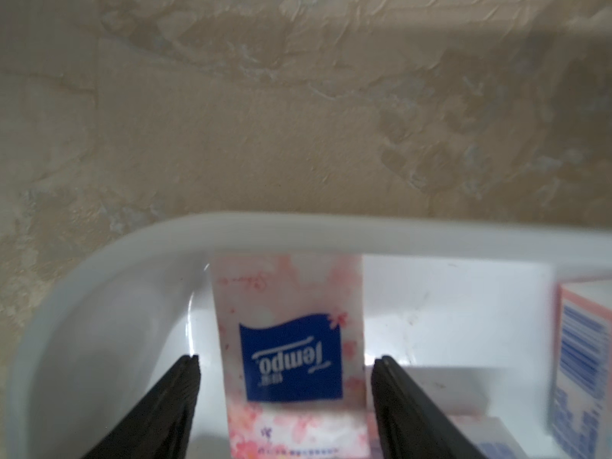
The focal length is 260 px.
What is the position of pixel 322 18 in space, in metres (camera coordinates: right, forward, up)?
(0.006, 0.091, 0.071)

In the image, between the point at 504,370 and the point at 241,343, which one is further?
the point at 504,370

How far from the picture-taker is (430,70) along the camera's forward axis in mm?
97

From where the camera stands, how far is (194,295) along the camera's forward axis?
0.109 m

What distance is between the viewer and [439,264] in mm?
110

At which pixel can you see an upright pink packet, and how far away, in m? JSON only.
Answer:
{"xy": [291, 318], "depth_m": 0.080}

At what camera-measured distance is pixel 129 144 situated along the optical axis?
96mm

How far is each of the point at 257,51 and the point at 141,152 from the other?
5.8 centimetres

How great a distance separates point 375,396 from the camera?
97 mm

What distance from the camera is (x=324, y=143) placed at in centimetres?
10.1

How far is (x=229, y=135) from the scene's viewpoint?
0.098 m

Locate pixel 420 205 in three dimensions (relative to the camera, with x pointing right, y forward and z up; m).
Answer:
(0.046, 0.108, 0.009)

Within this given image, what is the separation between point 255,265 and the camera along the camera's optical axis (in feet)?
0.255

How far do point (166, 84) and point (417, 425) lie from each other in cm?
13.1

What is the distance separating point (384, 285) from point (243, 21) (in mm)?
110

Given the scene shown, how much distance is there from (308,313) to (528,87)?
0.112m

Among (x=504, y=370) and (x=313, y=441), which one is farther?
(x=504, y=370)

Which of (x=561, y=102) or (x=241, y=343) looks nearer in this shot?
(x=241, y=343)
